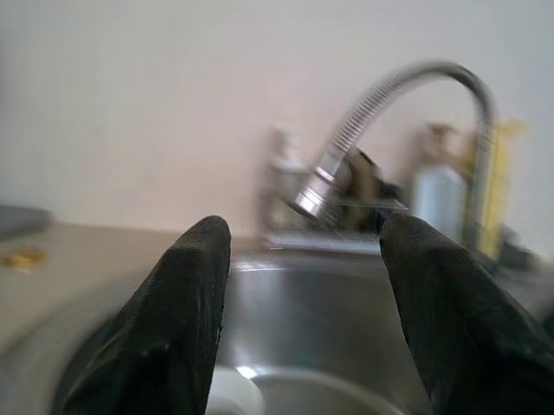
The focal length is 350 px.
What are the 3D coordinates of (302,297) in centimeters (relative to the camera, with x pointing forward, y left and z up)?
(47.9, -3.3, -12.9)

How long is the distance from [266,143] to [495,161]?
325mm

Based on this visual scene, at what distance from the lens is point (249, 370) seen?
0.46m

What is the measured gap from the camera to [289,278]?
0.48 metres

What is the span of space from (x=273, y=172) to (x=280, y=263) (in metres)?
0.14

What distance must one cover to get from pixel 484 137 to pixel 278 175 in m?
0.27

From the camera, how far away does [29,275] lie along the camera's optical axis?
413 millimetres

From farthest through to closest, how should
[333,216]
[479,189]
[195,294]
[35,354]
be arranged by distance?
[333,216]
[479,189]
[35,354]
[195,294]

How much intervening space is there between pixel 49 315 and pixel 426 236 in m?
0.35

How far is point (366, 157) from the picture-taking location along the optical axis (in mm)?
472

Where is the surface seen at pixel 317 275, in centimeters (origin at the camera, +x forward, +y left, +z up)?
(47.7, -5.3, -9.8)

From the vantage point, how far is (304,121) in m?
0.55

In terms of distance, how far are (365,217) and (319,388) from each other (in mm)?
240

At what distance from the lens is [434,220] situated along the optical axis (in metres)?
0.47

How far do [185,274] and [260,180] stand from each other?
512mm

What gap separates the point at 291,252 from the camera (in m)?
0.51

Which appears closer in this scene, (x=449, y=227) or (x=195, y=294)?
(x=195, y=294)

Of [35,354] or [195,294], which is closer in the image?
[195,294]

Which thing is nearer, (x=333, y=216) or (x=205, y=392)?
(x=205, y=392)

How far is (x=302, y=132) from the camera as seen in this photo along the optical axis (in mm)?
550

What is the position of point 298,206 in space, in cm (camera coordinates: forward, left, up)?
(29.9, -1.7, -0.2)

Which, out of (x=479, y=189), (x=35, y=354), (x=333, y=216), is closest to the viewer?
(x=35, y=354)

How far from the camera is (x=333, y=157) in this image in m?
0.32
